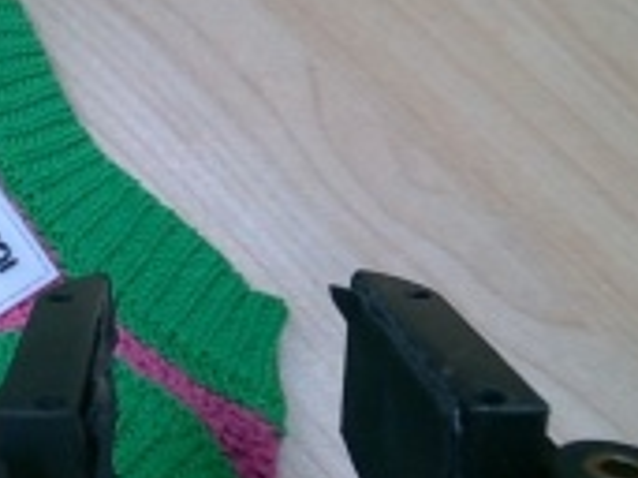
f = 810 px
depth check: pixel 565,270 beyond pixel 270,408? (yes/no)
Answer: yes
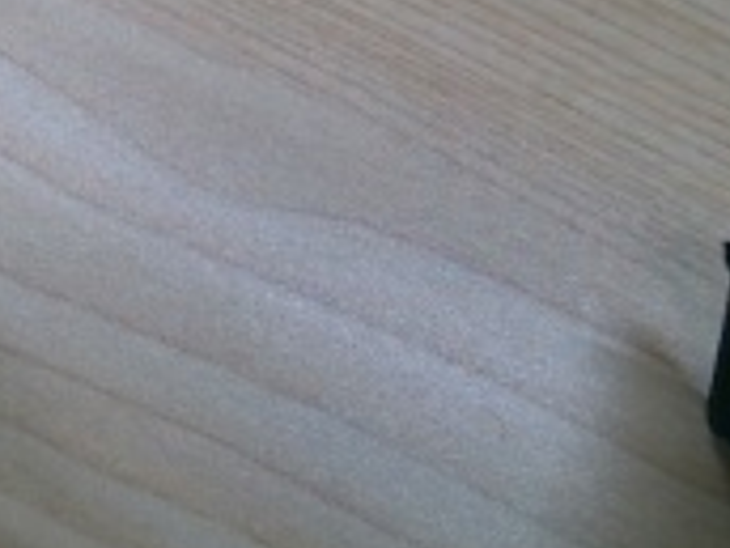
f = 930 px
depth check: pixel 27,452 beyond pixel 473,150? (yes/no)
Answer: no
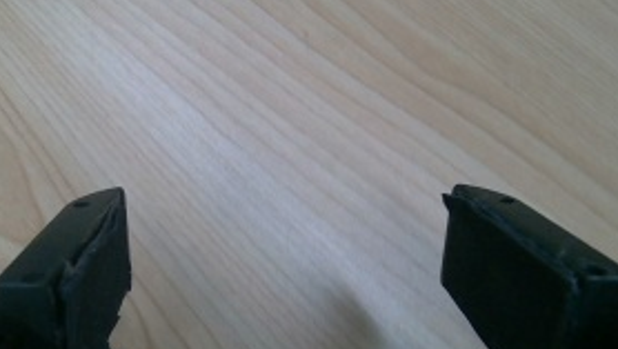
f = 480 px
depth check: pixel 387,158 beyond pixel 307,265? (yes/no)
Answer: yes
